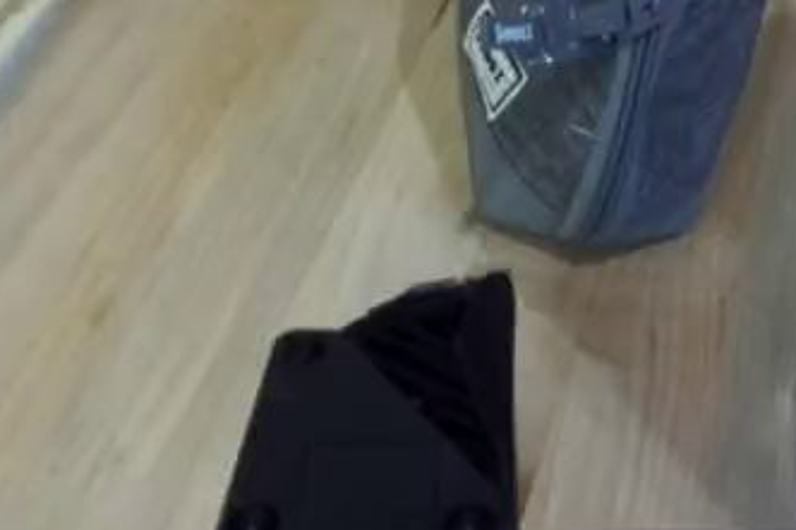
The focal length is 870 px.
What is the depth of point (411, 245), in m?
0.296
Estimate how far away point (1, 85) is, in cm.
31.8
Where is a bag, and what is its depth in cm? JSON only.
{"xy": [607, 53], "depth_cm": 24.5}
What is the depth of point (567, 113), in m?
0.258
